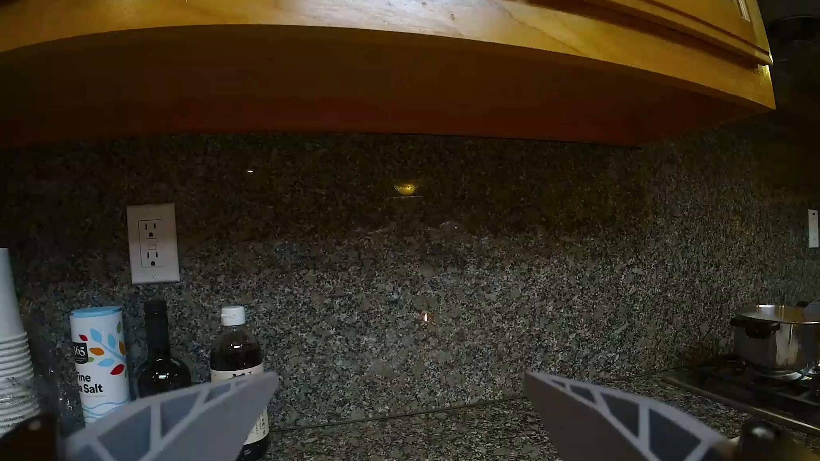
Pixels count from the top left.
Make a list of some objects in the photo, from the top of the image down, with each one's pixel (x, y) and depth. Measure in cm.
1. white power outlet: [153, 247], 50.9 cm
2. white paper cup: [98, 336], 43.5 cm
3. dark glass bottle: [161, 372], 45.8 cm

